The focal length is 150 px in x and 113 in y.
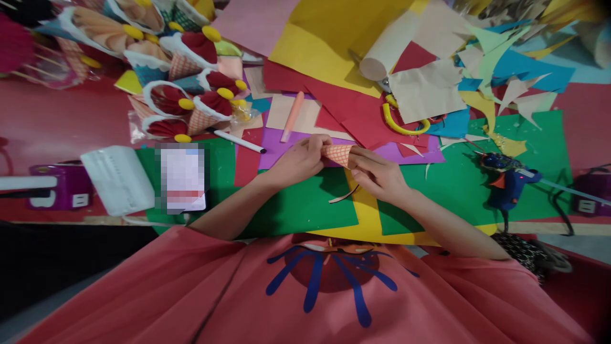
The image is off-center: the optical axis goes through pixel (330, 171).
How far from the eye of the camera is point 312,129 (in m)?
0.28

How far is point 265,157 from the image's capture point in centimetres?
27.9

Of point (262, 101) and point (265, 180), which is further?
point (262, 101)

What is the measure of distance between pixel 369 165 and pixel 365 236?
199 millimetres

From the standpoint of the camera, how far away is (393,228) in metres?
0.29

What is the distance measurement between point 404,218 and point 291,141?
0.926 feet

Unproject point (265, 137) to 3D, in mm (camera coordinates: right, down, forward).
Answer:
(-119, -83, 278)

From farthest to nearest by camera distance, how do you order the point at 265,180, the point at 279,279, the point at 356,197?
the point at 356,197 → the point at 265,180 → the point at 279,279

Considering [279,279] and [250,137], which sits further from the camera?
[250,137]

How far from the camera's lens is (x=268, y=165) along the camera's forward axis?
0.916 ft

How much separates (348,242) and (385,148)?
0.26 metres

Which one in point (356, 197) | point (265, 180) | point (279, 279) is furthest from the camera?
point (356, 197)

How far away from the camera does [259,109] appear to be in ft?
0.91

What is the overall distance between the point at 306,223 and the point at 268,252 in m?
0.08

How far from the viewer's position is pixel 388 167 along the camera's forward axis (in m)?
0.19

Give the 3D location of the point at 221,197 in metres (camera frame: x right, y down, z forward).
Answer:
(-0.202, 0.062, 0.281)

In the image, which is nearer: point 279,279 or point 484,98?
point 279,279

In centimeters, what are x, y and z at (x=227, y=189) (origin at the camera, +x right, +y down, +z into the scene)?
(-19.2, 4.2, 28.2)

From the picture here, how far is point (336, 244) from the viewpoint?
0.29m

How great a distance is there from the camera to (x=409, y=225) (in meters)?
0.28

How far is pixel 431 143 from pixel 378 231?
23.8 cm

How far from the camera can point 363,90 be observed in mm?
274

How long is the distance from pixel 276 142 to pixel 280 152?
2.6cm
